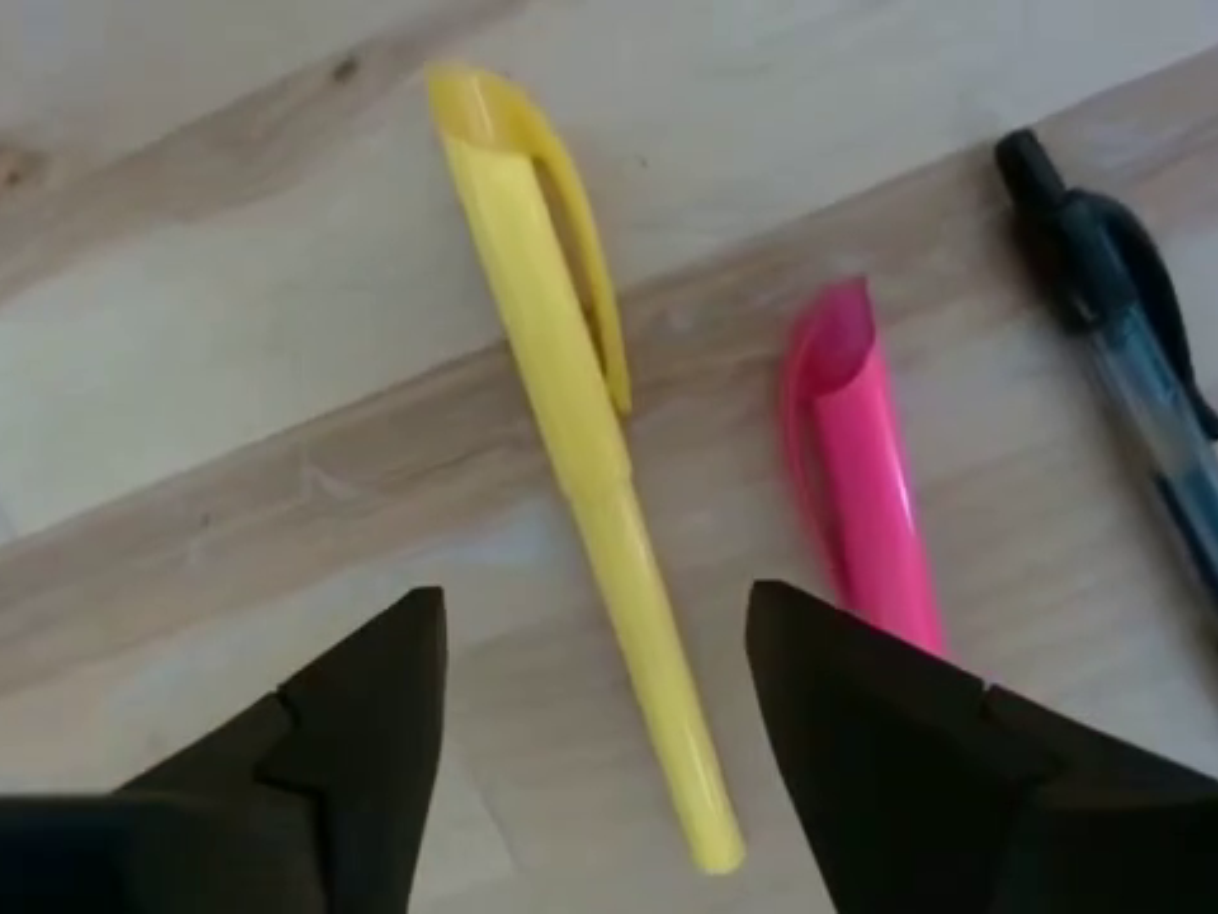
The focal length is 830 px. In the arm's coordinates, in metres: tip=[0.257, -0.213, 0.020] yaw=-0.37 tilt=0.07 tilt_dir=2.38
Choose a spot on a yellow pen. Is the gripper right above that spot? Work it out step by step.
Yellow pen: pixel (501, 143)
Where the gripper would land: (589, 527)
Offset right in the image ≈ -0.015 m
Offset up in the image ≈ 0.060 m
Image right, in the arm's axes = (cos(yaw), sin(yaw)) = (cos(-0.37), sin(-0.37)) = (0.932, -0.362)
Image up, in the arm's axes = (-sin(yaw), cos(yaw)) = (0.362, 0.932)
Move = offset right · image right + offset up · image up = -0.015 · (0.932, -0.362) + 0.060 · (0.362, 0.932) = (0.008, 0.061) m
Target = tip + move = (0.257, -0.213) + (0.008, 0.061) = (0.265, -0.152) m
Distance to move = √(0.008² + 0.061²) = 0.062 m
Lined up (within 0.02 m)? 0.062 ≥ 0.02, so no
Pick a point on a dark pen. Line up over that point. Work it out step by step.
Dark pen: pixel (1087, 245)
Where the gripper would land: (589, 527)
Offset right in the image ≈ 0.069 m
Offset up in the image ≈ 0.045 m
Image right, in the arm's axes = (cos(yaw), sin(yaw)) = (cos(-0.37), sin(-0.37)) = (0.932, -0.362)
Image up, in the arm's axes = (-sin(yaw), cos(yaw)) = (0.362, 0.932)
Move = offset right · image right + offset up · image up = 0.069 · (0.932, -0.362) + 0.045 · (0.362, 0.932) = (0.081, 0.017) m
Target = tip + move = (0.257, -0.213) + (0.081, 0.017) = (0.338, -0.196) m
Distance to move = √(0.081² + 0.017²) = 0.083 m
Lined up before the move (within 0.02 m)? 0.083 ≥ 0.02, so no
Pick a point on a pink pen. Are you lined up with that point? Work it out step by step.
Pink pen: pixel (841, 417)
Where the gripper would land: (589, 527)
Offset right in the image ≈ 0.039 m
Offset up in the image ≈ 0.019 m
Image right, in the arm's axes = (cos(yaw), sin(yaw)) = (cos(-0.37), sin(-0.37)) = (0.932, -0.362)
Image up, in the arm's axes = (-sin(yaw), cos(yaw)) = (0.362, 0.932)
Move = offset right · image right + offset up · image up = 0.039 · (0.932, -0.362) + 0.019 · (0.362, 0.932) = (0.043, 0.004) m
Target = tip + move = (0.257, -0.213) + (0.043, 0.004) = (0.300, -0.209) m
Distance to move = √(0.043² + 0.004²) = 0.043 m
Lined up (within 0.02 m)? 0.043 ≥ 0.02, so no
